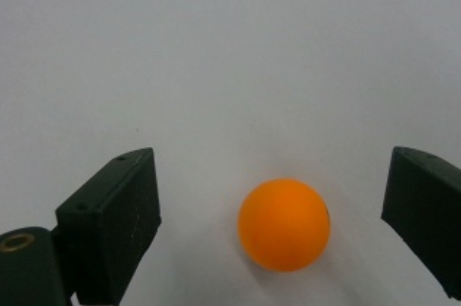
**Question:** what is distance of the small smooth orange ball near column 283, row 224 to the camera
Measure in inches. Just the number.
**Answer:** 4.9

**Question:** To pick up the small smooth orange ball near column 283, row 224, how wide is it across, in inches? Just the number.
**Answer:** 1.5

